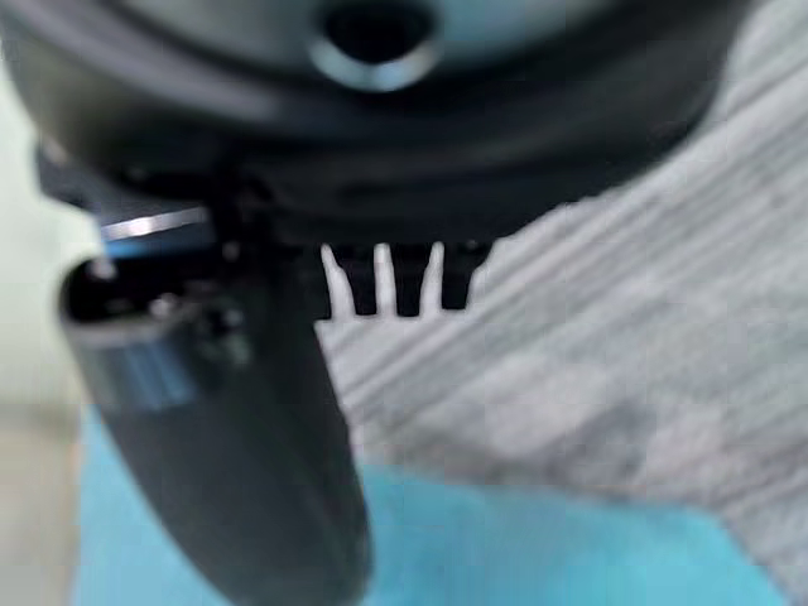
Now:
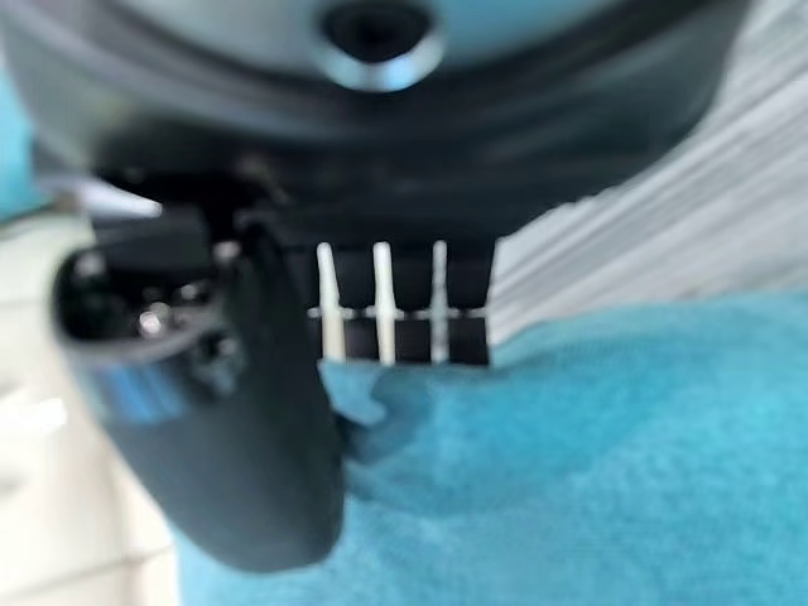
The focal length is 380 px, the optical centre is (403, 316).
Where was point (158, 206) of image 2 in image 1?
moved
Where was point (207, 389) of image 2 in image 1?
on the gripper
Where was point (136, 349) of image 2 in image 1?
moved
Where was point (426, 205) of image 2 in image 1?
on the gripper
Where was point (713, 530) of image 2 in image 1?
out of view
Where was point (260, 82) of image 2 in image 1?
on the gripper
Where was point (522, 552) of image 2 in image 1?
out of view
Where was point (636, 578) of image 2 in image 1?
out of view
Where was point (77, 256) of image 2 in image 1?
on the gripper
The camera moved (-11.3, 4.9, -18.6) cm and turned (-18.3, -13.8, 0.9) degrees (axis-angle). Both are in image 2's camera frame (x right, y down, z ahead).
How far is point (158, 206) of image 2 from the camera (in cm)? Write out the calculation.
Match in image 1: it moved, so can't triangulate
Depth ≈ 5.7 cm
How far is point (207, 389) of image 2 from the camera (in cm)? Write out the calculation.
Match in image 1: it moves with the camera, so can't triangulate
Depth ≈ 6.0 cm
